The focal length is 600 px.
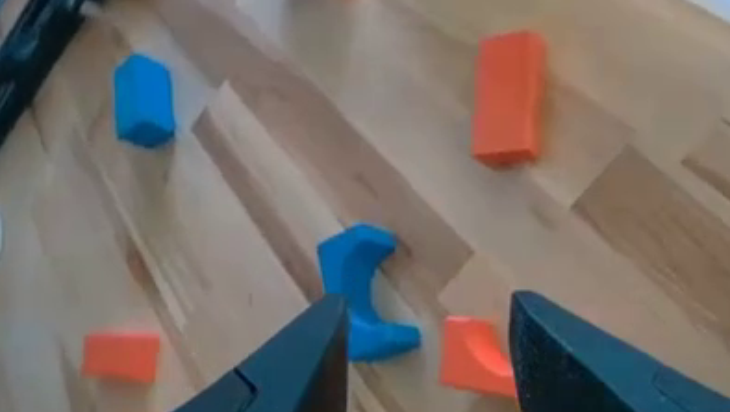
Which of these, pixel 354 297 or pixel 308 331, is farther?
pixel 354 297

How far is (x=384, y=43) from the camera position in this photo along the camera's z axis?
1.172 ft

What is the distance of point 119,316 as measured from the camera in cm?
43.3

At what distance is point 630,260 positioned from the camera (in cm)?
25.0

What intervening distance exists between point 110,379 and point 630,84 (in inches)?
14.89

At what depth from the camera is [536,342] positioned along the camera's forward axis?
0.293ft

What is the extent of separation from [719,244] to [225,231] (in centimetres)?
28.1

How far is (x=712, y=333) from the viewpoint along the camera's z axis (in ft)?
0.745

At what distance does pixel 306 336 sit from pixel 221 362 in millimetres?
302

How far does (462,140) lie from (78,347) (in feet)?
1.087

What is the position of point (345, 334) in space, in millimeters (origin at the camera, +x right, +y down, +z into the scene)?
(-3, 21, 96)

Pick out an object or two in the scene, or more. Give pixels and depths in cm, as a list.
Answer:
- blue arch [367, 296]: 31.2 cm
- red-orange bar [508, 97]: 28.5 cm

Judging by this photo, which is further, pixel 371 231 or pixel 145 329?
pixel 145 329

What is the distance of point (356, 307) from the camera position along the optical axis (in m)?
0.298

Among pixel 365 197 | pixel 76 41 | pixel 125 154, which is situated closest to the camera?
pixel 365 197

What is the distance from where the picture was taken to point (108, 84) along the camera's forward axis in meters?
0.518

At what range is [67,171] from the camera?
52.3cm

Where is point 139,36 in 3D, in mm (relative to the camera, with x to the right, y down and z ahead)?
(-190, -143, 511)
